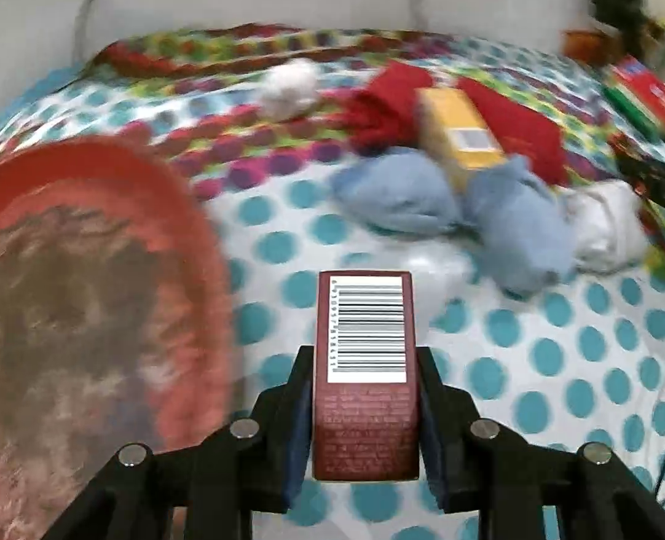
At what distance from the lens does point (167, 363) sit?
0.607ft

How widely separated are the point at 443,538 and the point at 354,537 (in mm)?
43

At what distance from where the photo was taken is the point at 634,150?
0.837ft

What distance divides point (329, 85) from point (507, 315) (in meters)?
0.255

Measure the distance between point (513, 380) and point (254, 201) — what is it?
197 millimetres

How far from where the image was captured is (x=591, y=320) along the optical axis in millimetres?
205

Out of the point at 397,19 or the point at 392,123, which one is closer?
the point at 392,123

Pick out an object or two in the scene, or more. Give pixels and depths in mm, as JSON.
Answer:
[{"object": "yellow box", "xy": [463, 133], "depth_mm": 216}, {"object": "dark red box", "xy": [365, 403], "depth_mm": 99}, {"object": "red basin", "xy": [45, 324], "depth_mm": 190}, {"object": "dotted bedsheet", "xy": [555, 373], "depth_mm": 188}]

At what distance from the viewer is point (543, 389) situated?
183 mm

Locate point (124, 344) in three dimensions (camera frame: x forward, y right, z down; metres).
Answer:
(0.189, -0.119, 0.043)

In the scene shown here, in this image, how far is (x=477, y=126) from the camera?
0.222m

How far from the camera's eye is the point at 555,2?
352 millimetres

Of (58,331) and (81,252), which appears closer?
(58,331)

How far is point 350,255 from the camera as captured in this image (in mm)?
227

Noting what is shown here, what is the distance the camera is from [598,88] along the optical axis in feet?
1.253

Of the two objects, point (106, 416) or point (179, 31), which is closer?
point (106, 416)

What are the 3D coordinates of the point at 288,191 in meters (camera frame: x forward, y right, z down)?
(0.251, -0.030, -0.053)

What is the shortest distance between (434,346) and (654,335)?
17.7 cm
